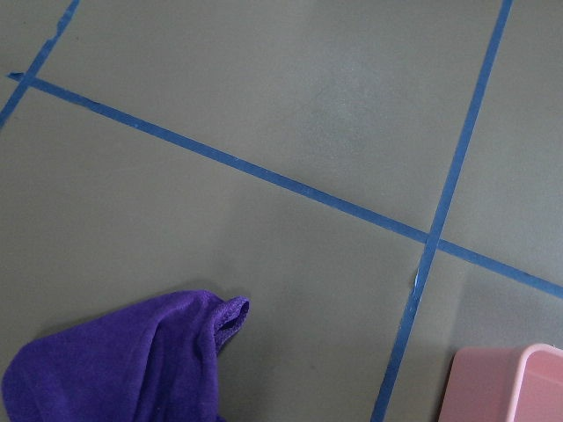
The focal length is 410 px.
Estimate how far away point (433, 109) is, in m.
0.393
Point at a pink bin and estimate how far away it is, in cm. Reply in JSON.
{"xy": [495, 384], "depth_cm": 26.2}
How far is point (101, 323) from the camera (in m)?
0.321
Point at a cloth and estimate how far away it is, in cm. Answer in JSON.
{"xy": [137, 364], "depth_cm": 30.0}
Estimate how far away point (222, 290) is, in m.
0.343
